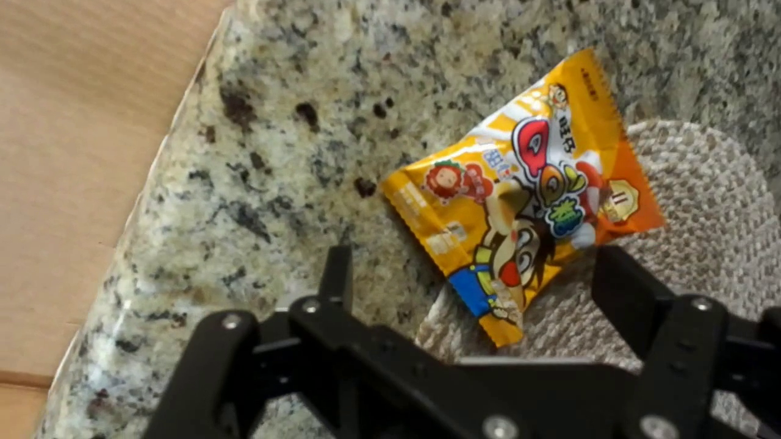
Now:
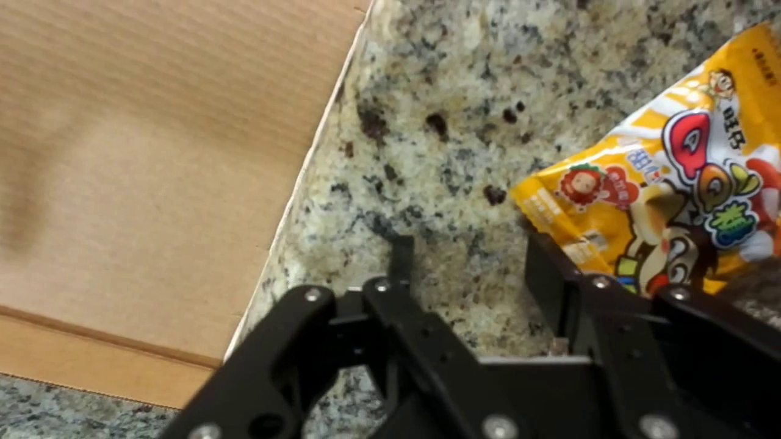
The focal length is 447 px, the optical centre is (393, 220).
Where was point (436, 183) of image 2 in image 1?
[307, 174]
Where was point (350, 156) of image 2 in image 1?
[211, 141]
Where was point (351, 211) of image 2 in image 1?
[212, 201]
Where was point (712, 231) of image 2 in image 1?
[551, 223]
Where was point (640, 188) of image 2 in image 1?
[494, 183]
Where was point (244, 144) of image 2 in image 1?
[83, 125]
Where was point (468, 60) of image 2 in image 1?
[339, 52]
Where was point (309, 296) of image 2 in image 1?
on the gripper
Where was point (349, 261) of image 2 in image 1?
[210, 255]
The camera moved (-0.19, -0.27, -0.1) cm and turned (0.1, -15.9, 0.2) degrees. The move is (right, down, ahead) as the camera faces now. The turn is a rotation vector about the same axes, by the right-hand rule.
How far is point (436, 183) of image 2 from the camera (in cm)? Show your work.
In image 1: (307, 174)
Lens distortion: small
Corrected for the turn = (307, 174) rotated by (-0.1, 15.9, -0.2) degrees = (432, 176)
Shift in y = 176 - 183 = -7 px, too small to triangulate
Depth by eye ≈ 16.8 cm
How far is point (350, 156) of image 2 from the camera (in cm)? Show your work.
In image 1: (211, 141)
Lens distortion: small
Corrected for the turn = (211, 141) rotated by (-0.1, 15.9, -0.2) degrees = (344, 148)
Shift in y = 148 - 156 = -8 px, too small to triangulate
Depth by eye ≈ 15.9 cm
